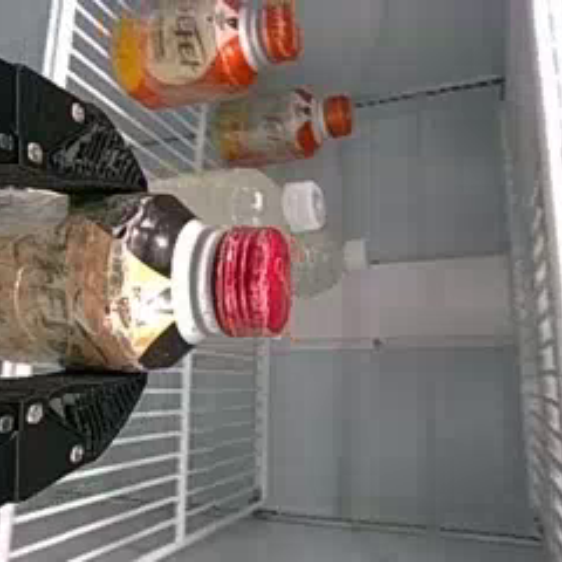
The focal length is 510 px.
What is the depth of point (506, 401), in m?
0.515
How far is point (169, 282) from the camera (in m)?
0.166
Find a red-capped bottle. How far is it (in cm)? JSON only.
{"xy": [101, 284], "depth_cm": 16.0}
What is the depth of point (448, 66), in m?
0.534
